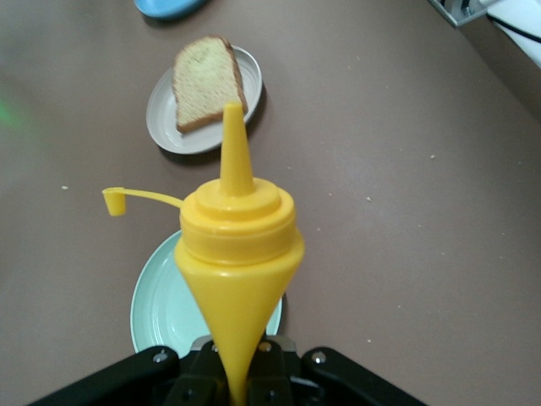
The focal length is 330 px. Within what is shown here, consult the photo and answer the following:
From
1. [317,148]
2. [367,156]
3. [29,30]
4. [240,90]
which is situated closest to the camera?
[367,156]

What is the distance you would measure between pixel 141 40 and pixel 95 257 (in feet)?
1.454

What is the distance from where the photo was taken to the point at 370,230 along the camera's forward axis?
37.0cm

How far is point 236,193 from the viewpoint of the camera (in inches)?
3.80

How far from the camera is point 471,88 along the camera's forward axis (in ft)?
1.282

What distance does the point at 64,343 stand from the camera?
45.2 centimetres

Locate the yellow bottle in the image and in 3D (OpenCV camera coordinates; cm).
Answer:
(238, 270), at (-1.0, 1.9, 9.3)

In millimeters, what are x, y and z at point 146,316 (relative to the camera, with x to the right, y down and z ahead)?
(-158, 141, 408)

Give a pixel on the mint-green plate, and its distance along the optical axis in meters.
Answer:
[157,311], 0.411 meters

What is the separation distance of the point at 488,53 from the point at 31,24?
3.379 feet

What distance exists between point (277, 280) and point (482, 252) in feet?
1.016

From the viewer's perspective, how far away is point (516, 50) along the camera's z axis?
0.389m

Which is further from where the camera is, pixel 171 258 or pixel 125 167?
pixel 125 167

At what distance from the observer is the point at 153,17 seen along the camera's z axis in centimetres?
63.3

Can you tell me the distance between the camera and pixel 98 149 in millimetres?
577

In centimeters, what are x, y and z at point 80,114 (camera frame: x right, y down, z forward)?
(-37.4, -17.5, 63.2)

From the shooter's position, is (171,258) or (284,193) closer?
(284,193)

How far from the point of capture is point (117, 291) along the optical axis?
455mm

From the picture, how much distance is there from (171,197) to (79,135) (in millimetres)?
279
